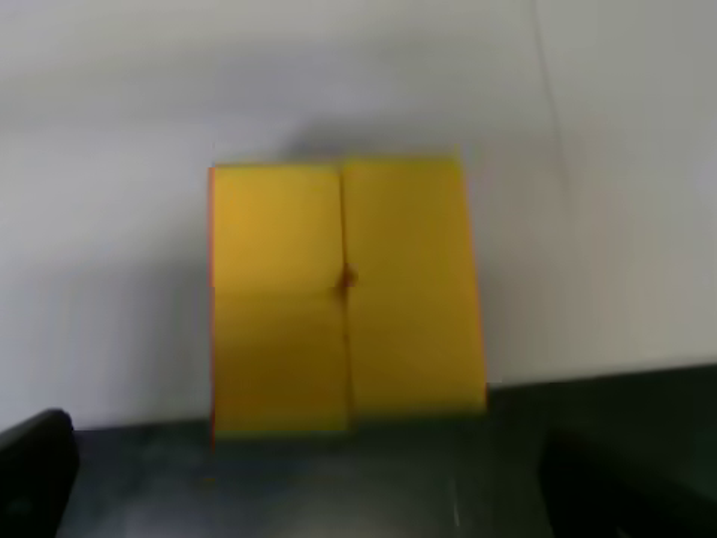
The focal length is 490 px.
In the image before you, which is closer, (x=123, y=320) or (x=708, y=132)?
(x=123, y=320)

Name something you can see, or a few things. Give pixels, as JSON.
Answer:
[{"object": "shelved yellow block", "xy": [345, 292]}]

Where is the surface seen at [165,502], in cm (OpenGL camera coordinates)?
(-8.5, -10.3, -20.6)

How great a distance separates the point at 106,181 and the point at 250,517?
0.17 m

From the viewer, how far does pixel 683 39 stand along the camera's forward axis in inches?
10.36

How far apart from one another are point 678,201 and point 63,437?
27.0 centimetres

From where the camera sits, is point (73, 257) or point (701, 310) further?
point (701, 310)

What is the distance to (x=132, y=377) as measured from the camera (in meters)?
0.21

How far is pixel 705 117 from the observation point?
256 mm

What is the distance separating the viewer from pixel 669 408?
0.798ft

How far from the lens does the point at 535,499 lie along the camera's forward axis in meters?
0.23

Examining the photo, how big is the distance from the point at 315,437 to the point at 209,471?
0.163ft

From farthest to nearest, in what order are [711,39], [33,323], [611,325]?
[711,39]
[611,325]
[33,323]

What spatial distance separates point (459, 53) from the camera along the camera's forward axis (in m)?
0.25

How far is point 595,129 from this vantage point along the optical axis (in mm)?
250

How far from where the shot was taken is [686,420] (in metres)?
0.24

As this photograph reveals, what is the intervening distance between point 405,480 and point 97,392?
14.5 cm

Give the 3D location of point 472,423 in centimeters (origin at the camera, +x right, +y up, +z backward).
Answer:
(5.2, -7.2, -23.1)
